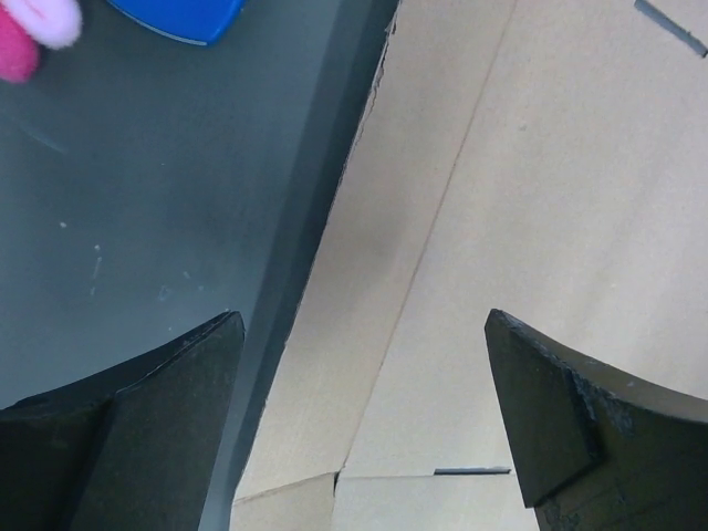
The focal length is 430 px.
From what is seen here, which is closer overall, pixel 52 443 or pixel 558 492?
pixel 52 443

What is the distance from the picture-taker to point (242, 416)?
0.618ft

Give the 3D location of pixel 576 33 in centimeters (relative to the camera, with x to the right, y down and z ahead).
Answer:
(9.5, -10.1, 18.6)

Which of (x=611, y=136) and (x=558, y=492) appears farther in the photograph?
(x=611, y=136)

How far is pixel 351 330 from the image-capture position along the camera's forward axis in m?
0.19

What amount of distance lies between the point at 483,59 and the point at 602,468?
0.16m

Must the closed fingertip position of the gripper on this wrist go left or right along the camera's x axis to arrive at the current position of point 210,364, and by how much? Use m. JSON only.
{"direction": "left", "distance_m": 0.042}

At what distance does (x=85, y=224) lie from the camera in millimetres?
143

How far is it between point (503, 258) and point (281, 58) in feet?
0.44

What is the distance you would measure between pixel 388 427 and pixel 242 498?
7.7 cm

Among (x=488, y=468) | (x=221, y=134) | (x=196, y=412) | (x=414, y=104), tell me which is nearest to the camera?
(x=196, y=412)

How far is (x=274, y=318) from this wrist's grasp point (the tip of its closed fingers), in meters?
0.05

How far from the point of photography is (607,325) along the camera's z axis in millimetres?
258

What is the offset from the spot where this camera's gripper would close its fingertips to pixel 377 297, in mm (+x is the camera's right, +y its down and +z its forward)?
(7, -5, 44)

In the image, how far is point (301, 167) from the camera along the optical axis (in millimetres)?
163

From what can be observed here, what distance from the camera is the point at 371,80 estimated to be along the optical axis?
0.531ft

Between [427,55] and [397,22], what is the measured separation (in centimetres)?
1.7

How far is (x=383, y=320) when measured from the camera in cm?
19.9

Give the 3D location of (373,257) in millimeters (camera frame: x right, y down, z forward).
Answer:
(6, -4, 186)

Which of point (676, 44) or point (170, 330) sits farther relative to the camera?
point (676, 44)

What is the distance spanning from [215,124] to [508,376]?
0.411ft

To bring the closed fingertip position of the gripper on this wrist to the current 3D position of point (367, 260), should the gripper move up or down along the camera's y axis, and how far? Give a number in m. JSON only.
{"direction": "up", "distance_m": 0.022}

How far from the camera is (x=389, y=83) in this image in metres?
0.17

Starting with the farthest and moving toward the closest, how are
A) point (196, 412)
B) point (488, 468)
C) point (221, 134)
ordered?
point (488, 468) → point (221, 134) → point (196, 412)

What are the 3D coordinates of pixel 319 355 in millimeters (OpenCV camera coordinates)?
(-18, 40, 192)

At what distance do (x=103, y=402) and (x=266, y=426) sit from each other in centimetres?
12.8

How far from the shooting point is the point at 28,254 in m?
0.14
